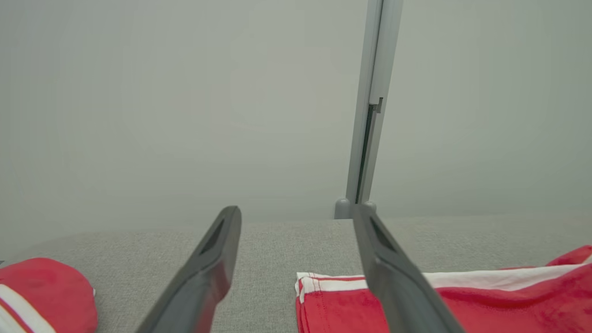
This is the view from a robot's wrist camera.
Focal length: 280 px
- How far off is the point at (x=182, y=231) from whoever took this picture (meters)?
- 0.402m
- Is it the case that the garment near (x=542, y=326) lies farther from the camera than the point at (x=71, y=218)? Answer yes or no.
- no
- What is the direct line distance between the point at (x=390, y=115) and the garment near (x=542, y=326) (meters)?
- 0.521m
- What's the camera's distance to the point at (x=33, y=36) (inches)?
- 22.1in
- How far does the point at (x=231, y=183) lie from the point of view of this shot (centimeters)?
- 71.4cm
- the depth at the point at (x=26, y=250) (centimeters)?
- 38.3cm
